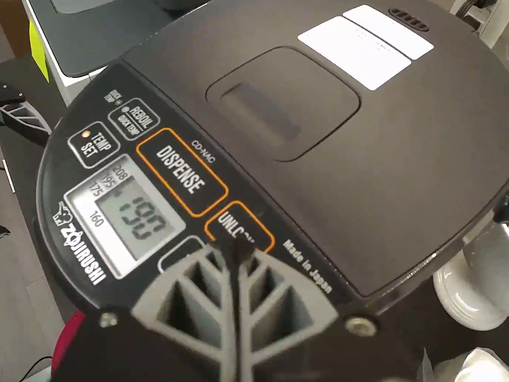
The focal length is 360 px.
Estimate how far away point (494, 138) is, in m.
0.170
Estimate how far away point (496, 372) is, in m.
0.310
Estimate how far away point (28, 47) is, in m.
1.844
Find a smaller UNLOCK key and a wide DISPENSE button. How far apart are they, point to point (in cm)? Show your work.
Smaller UNLOCK key: at (237, 227), depth ≈ 13.4 cm
Wide DISPENSE button: at (181, 172), depth ≈ 14.6 cm
Difference across the image ≈ 3.0 cm
Depth difference = 14.6 - 13.4 = 1.2 cm
Straight-line distance = sqrt(difference across the image^2 + depth difference^2) = sqrt(3.0^2 + 1.2^2) = 3.2 cm
